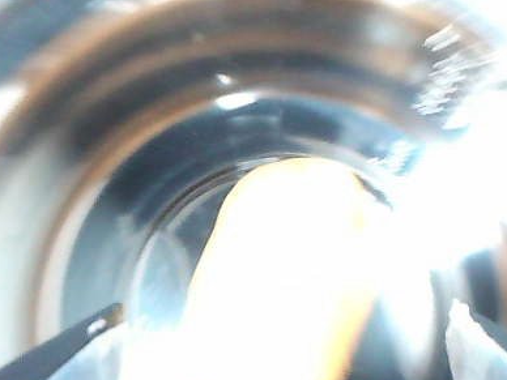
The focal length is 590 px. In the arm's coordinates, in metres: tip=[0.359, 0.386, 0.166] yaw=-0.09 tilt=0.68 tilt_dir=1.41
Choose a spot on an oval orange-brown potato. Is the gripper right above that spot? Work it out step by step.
Oval orange-brown potato: at (278, 284)
Spot straight below the gripper: (277, 338)
Gap right in the picture ≈ -0.001 m
Gap up in the picture ≈ 0.017 m
Picture right, in the arm's axes = (cos(yaw), sin(yaw)) = (cos(-0.09), sin(-0.09)) = (0.996, -0.090)
Picture up, in the arm's axes = (-sin(yaw), cos(yaw)) = (0.090, 0.996)
Move = gap right · picture right + gap up · picture up = -0.001 · (0.996, -0.090) + 0.017 · (0.090, 0.996) = (0.001, 0.017) m
Goal = tip + move = (0.359, 0.386) + (0.001, 0.017) = (0.360, 0.403) m
Distance to move = √(0.001² + 0.017²) = 0.017 m
Lined up (within 0.02 m)? 0.017 < 0.02, so yes
